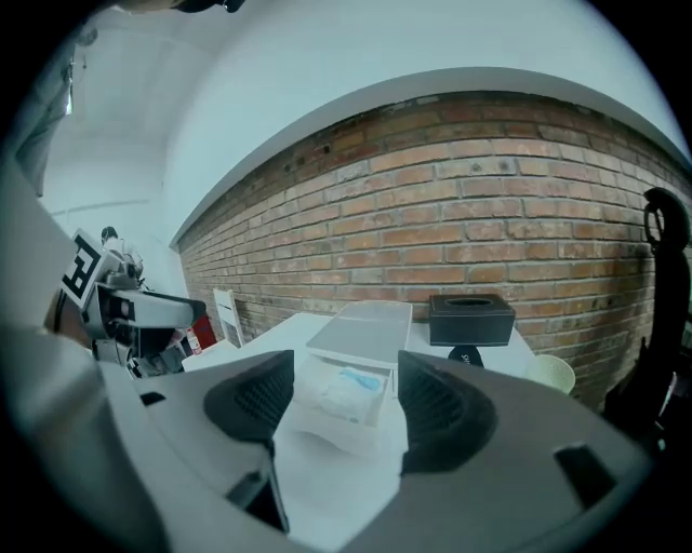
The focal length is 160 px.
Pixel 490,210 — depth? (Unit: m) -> The depth is 0.330 m.
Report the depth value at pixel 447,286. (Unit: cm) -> That's 42.7 cm.
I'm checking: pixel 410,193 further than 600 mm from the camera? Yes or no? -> No
